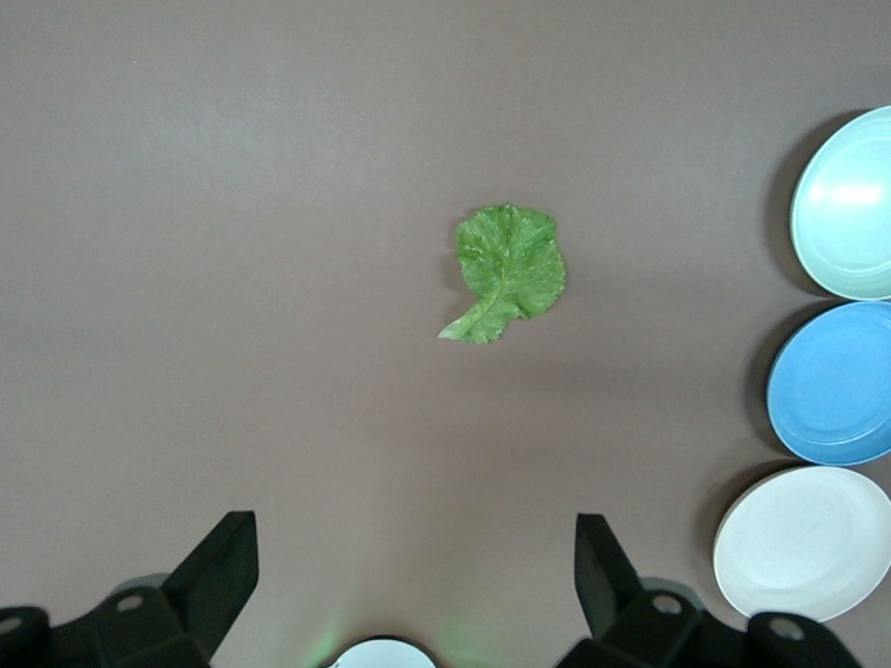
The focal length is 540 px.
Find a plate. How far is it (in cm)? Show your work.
Position in the image: (842, 194)
Edge pixels: (840, 128), (840, 295)
Apparent size = 295 - 128 = 167 px
True size ≈ 17.3 cm
Depth = focal length · true size / apparent size = 540 · 17.3 / 167 = 55.9 cm
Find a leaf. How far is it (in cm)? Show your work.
Position in the image: (508, 253)
Edge pixels: (497, 337), (519, 208)
Apparent size = √((519 - 497)² + (337 - 208)²) = 131 px
True size ≈ 14.1 cm
Depth = focal length · true size / apparent size = 540 · 14.1 / 131 = 58.1 cm
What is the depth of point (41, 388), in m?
0.612
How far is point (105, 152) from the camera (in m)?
0.550
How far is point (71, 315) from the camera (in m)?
0.592
